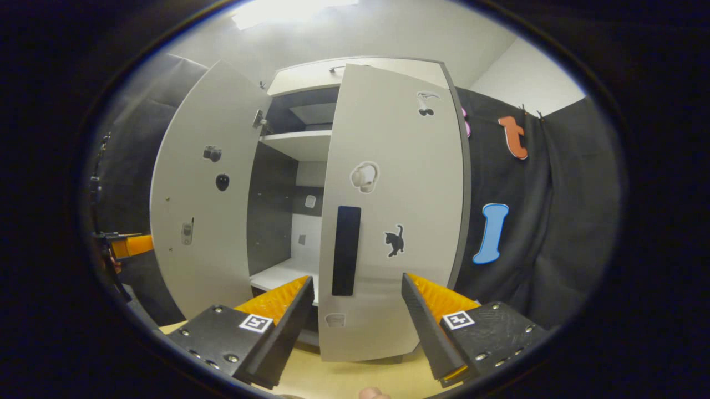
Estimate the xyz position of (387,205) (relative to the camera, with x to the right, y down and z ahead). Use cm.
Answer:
(4.9, 0.4, 27.0)

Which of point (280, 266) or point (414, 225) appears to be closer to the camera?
point (414, 225)

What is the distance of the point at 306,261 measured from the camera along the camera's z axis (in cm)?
66.5

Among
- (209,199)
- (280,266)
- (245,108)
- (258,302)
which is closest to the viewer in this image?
(258,302)

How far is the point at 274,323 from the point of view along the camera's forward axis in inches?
2.69

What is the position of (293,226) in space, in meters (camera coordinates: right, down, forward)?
(-0.249, 0.103, 0.672)

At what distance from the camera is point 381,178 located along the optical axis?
0.268 m

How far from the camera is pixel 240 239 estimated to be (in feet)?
1.136

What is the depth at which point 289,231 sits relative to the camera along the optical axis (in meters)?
0.647

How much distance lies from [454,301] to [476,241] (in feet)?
2.468

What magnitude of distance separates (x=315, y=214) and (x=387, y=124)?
50.1 centimetres

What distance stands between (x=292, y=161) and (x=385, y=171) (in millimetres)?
445

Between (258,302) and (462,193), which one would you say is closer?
(258,302)

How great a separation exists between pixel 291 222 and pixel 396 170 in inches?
20.40

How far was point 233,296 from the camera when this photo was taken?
0.297 m

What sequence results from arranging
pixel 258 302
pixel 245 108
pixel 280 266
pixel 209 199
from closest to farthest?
pixel 258 302, pixel 209 199, pixel 245 108, pixel 280 266

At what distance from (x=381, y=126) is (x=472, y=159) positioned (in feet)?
1.912

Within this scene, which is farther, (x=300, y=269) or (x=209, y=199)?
(x=300, y=269)

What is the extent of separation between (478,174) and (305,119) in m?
0.747

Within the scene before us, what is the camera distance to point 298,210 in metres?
0.670

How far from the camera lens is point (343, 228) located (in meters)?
0.258

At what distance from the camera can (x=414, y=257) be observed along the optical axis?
0.279 meters

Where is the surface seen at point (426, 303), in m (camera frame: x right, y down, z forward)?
(0.045, 0.073, 0.090)
